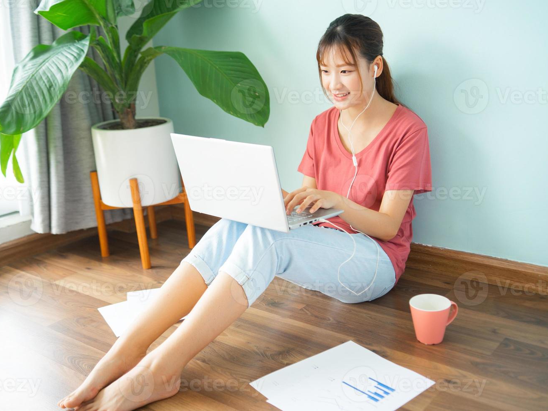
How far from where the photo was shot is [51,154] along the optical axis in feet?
7.24

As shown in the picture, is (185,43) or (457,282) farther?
(185,43)

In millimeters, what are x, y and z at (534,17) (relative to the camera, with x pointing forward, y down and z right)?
(1553, -509, 708)

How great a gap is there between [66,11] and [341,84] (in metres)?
0.93

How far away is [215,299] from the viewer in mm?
1341

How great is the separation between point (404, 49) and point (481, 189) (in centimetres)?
50

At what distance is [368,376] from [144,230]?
1087 millimetres

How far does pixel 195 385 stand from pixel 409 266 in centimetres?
93

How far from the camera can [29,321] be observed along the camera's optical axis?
1.77 metres

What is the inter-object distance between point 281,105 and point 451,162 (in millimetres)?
678

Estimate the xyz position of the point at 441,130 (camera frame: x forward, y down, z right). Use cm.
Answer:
(180, -24, 53)

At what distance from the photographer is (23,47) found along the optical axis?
2105 millimetres

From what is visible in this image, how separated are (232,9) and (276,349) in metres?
1.33

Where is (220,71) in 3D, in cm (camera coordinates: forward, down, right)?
(201, -47, -19)

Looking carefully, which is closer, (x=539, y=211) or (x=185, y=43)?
(x=539, y=211)

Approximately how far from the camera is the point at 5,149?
1.92 m

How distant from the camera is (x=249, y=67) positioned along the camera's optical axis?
2026 mm

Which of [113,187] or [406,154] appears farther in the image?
[113,187]

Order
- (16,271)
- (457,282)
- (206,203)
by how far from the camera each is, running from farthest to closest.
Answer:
(16,271), (457,282), (206,203)

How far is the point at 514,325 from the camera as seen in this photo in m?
1.57

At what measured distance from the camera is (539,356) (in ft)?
4.64

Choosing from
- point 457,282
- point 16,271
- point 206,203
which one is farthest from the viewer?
point 16,271

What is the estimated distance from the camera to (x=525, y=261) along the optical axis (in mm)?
1764
